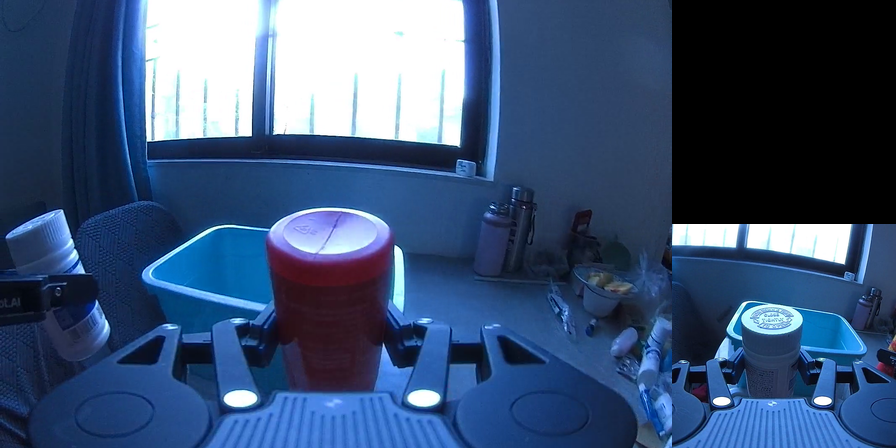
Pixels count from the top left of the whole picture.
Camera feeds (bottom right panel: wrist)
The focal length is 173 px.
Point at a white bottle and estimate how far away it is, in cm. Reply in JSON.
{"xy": [772, 349], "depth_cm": 10.1}
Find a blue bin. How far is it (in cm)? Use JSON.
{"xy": [832, 335], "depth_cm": 54.4}
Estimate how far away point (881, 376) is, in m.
0.074
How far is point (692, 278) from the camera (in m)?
0.913
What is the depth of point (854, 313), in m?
0.873
